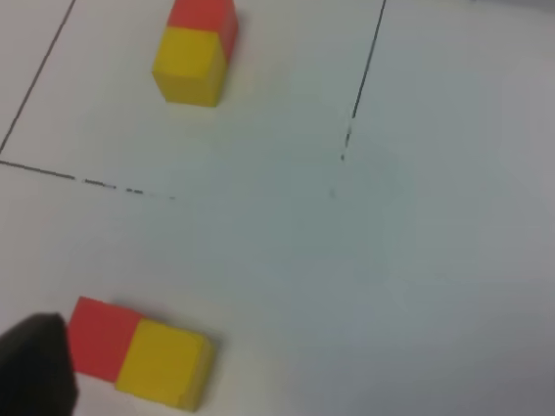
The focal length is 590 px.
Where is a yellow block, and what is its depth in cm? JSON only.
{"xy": [167, 364], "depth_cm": 35.7}
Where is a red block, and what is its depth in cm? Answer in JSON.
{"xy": [100, 330], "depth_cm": 36.3}
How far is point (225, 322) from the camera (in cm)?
40.1
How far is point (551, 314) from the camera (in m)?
0.407
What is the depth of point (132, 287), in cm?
41.0
